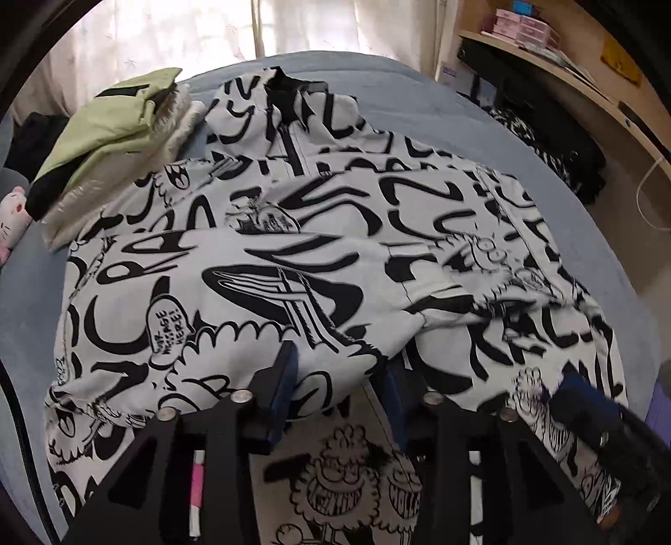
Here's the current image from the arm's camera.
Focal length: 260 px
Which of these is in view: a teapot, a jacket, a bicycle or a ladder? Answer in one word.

Jacket

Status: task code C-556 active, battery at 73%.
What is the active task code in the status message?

C-556

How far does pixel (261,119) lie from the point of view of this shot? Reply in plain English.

It's 29.8 cm away.

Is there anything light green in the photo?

Yes, a folded garment

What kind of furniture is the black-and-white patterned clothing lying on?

A bed with blue-grey bedding

